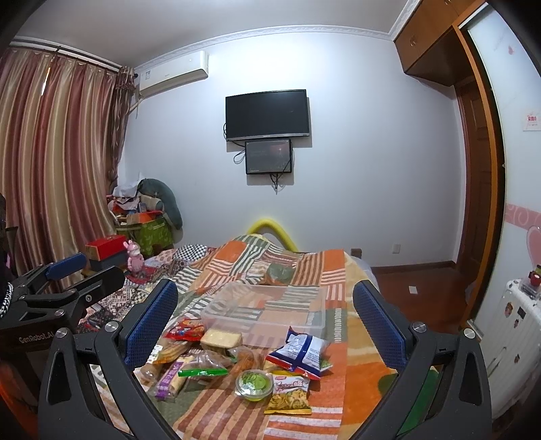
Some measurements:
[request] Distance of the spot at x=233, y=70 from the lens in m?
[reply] The depth is 1.64 m.
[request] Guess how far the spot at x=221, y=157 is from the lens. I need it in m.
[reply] Its depth is about 1.85 m.
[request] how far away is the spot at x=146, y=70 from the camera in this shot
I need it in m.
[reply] The spot at x=146, y=70 sits about 1.65 m away.
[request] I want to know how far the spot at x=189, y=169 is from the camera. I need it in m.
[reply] I'd say 1.92 m.
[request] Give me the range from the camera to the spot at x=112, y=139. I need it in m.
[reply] Its depth is about 1.73 m.
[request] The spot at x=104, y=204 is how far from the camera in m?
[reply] I'd say 1.64 m.
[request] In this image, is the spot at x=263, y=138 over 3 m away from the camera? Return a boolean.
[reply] false
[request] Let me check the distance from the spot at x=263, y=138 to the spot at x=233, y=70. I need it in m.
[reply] It comes to 0.84 m.
